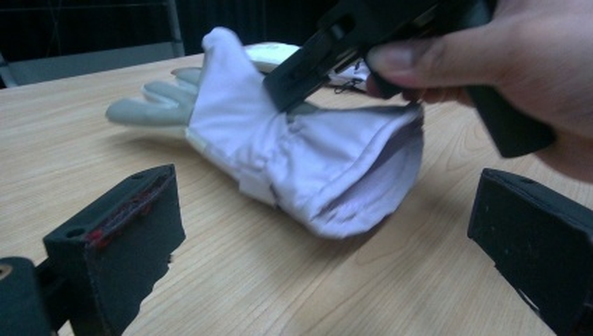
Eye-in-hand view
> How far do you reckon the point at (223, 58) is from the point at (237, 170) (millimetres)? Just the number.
86
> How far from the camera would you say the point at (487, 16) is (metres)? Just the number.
0.137
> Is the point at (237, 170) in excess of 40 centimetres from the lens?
no
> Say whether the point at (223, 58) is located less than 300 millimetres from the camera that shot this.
yes
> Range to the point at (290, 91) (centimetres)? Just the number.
18.1
